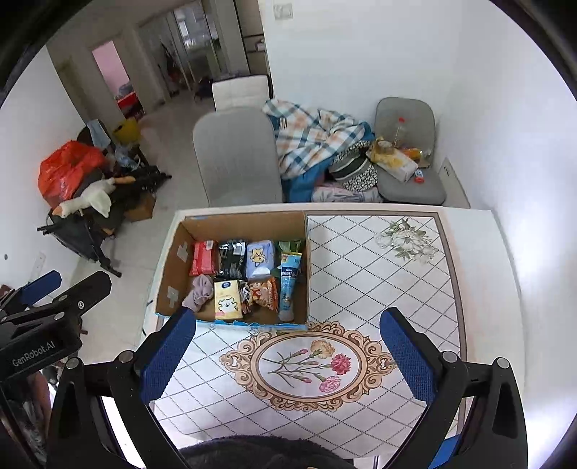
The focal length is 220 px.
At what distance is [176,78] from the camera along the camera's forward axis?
11.007 feet

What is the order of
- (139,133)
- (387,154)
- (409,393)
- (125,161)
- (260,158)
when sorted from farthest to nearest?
(139,133), (125,161), (387,154), (260,158), (409,393)

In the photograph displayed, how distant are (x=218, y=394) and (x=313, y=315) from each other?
0.293 metres

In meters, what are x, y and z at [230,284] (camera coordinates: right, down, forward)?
(-0.127, 0.089, 0.490)

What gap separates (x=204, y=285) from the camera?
499 millimetres

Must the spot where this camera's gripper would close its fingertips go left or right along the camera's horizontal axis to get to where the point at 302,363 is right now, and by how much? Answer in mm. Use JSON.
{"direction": "right", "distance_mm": 33}

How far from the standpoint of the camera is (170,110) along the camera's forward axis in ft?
9.894

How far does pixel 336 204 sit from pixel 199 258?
40.9 centimetres

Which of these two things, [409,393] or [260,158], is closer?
[409,393]

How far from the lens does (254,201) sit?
1041 millimetres

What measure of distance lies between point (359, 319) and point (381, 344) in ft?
0.264

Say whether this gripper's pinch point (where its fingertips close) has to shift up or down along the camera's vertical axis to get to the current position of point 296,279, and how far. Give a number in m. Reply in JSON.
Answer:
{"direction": "down", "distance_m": 0.041}

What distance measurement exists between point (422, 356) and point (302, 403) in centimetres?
43.2

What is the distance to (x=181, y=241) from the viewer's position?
0.537 m

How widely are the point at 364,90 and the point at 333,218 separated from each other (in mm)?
856

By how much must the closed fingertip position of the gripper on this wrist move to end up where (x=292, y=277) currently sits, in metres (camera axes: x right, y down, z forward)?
(0.012, 0.031, 0.338)

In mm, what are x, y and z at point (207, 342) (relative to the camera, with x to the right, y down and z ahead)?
(-190, 234, 474)

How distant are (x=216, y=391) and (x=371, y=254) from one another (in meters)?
0.507

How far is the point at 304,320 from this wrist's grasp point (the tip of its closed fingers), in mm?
364

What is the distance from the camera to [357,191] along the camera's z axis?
1.108m

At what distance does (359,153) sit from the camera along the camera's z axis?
1075 millimetres

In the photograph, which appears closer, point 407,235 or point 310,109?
point 407,235

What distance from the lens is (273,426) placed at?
0.362 metres

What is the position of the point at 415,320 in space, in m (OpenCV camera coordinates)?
(0.305, 0.179, 0.440)

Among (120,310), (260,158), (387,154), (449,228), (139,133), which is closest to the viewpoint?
(449,228)

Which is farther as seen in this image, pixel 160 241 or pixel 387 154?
pixel 160 241

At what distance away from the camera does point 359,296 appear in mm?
492
